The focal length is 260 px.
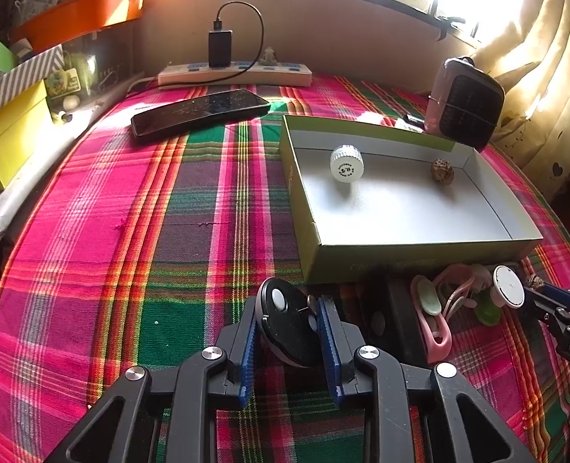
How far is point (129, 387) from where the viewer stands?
2.16 inches

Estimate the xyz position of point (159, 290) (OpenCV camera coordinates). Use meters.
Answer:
(-0.071, 0.033, 0.131)

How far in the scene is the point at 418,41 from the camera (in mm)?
411

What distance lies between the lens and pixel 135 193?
0.18m

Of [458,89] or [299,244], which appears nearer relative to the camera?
[299,244]

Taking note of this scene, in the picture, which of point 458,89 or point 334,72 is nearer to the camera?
point 458,89

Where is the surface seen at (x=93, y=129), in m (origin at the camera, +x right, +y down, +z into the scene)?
(-0.248, -0.133, 0.247)

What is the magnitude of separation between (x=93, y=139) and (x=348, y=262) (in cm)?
30.6

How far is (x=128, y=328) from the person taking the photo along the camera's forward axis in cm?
11.4

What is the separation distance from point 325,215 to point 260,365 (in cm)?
11.0

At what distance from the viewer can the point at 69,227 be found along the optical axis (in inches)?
5.87

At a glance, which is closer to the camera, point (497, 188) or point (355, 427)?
point (355, 427)

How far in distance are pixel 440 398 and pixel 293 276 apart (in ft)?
0.35

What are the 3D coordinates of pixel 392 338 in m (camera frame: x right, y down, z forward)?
(0.050, 0.049, 0.105)

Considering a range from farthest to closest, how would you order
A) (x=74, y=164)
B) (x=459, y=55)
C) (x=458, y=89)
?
(x=459, y=55), (x=458, y=89), (x=74, y=164)

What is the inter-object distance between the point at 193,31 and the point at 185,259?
0.53 metres

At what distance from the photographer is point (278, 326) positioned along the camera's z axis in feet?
0.32

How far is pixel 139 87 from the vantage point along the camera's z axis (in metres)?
0.35

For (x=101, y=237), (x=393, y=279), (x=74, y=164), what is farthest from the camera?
(x=74, y=164)

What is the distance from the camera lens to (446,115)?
0.911ft

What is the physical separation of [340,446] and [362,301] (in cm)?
8.3

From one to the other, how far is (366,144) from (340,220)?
10.7 centimetres

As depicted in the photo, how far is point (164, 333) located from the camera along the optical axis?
0.12 m
